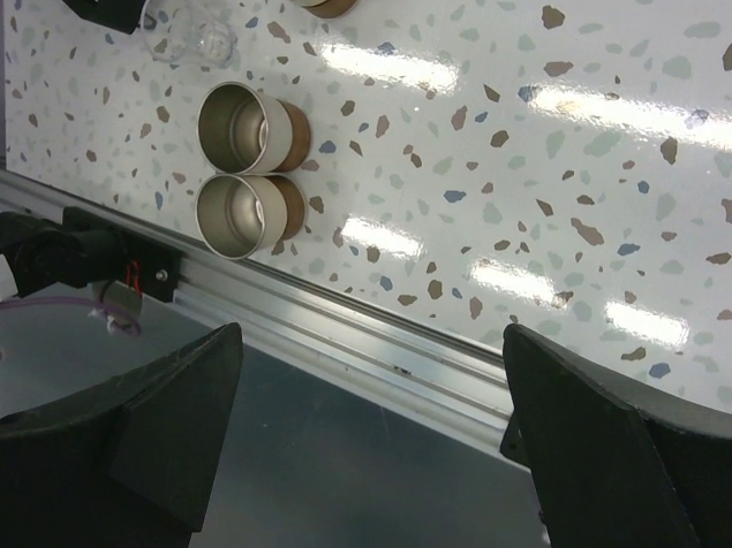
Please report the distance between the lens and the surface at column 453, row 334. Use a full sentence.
Measured from the camera, the surface at column 453, row 334 is 42.9 centimetres away.

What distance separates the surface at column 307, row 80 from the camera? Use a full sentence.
The surface at column 307, row 80 has a depth from the camera of 44.5 centimetres.

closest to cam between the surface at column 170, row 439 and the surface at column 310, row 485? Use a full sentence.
Weighing the surface at column 170, row 439 against the surface at column 310, row 485 for camera distance, the nearer is the surface at column 170, row 439.

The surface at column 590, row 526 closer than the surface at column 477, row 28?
yes

